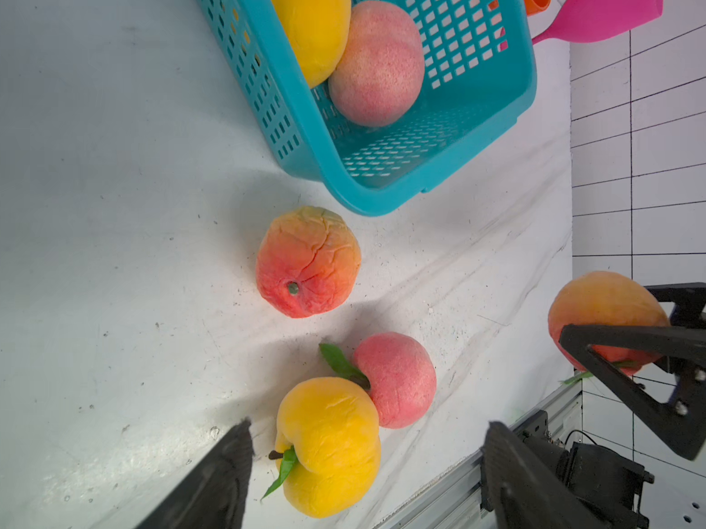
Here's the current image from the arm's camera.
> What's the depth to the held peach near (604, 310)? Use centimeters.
19.3
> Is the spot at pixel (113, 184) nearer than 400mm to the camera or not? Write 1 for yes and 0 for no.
1
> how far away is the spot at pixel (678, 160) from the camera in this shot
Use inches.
20.4
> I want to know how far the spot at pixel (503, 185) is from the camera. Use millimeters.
454
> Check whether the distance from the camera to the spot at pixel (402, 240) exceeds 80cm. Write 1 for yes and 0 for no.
0
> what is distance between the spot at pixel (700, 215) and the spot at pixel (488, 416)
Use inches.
19.2
